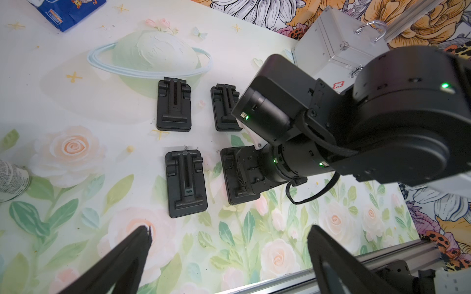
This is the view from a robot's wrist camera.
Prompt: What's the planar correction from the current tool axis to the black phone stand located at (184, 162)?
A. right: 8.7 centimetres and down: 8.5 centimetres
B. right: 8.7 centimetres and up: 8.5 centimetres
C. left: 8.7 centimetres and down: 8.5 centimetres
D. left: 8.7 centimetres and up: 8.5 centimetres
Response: C.

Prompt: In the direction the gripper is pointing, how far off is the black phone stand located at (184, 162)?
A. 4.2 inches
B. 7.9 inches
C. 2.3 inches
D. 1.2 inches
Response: B.

